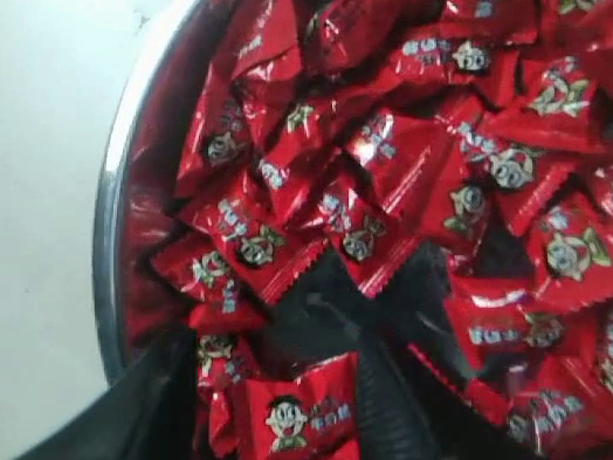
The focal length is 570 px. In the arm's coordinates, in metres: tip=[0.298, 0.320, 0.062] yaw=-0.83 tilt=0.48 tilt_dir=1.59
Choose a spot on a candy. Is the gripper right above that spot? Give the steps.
Candy: pixel (294, 420)
Spot straight below the gripper: (351, 303)
Gap right in the picture ≈ -0.013 m
Gap up in the picture ≈ -0.033 m
Picture right, in the arm's axes = (cos(yaw), sin(yaw)) = (cos(-0.83), sin(-0.83)) = (0.675, -0.738)
Picture up, in the arm's axes = (-sin(yaw), cos(yaw)) = (0.738, 0.675)
Move = gap right × picture right + gap up × picture up = -0.013 × (0.675, -0.738) + (-0.033) × (0.738, 0.675) = (-0.033, -0.013) m
Goal = tip + move = (0.298, 0.320) + (-0.033, -0.013) = (0.265, 0.307) m
Length of the move = √((-0.033)² + (-0.013)²) = 0.035 m
Lined up (within 0.02 m)? 0.035 ≥ 0.02, so no
